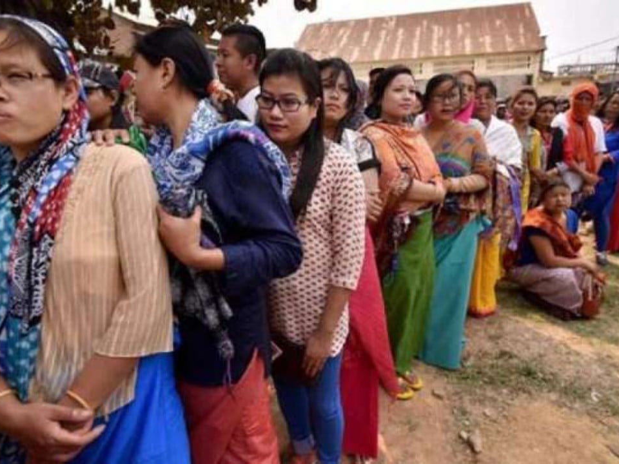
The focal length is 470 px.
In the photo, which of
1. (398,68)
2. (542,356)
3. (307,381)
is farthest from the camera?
(542,356)

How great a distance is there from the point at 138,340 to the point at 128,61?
2.09 metres

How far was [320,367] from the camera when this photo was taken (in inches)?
69.7

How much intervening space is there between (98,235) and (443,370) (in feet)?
9.22

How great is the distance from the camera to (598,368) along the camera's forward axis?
329 cm

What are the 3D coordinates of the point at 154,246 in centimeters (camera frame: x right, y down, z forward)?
(-34, 3, 103)

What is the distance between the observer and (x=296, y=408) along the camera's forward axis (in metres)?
2.01

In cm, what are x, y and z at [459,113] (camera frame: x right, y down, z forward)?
(102, -80, 324)

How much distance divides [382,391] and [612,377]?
5.17 ft

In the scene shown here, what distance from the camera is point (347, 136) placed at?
7.13 ft

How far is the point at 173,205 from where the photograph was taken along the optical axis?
108 cm

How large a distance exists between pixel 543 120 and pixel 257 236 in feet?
14.5

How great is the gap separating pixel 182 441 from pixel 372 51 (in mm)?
28922

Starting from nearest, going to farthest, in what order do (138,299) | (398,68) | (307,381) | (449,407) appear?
(138,299), (307,381), (398,68), (449,407)

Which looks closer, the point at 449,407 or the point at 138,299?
the point at 138,299

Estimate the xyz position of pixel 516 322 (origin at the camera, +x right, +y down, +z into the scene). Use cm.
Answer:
(173, 76, 400)

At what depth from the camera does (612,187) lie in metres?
5.41

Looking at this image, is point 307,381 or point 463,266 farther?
point 463,266

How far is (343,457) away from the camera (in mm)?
2361

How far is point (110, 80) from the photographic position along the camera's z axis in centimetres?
214

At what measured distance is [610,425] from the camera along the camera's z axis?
2.70 metres

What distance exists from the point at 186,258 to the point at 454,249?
2399 millimetres
